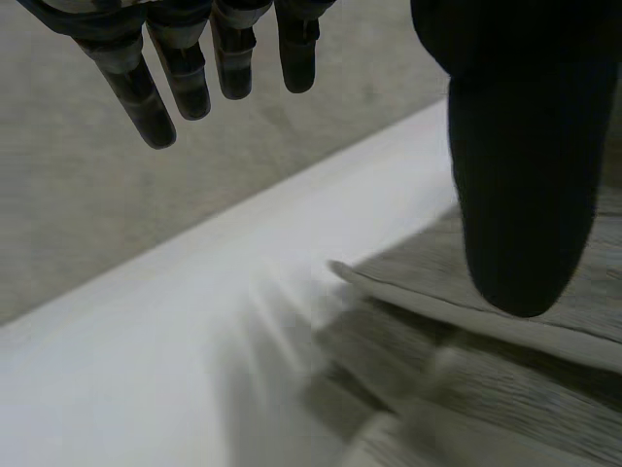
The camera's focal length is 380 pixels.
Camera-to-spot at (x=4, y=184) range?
533 mm.
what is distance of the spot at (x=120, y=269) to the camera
583 mm.
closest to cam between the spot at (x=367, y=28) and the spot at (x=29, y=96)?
The spot at (x=29, y=96).
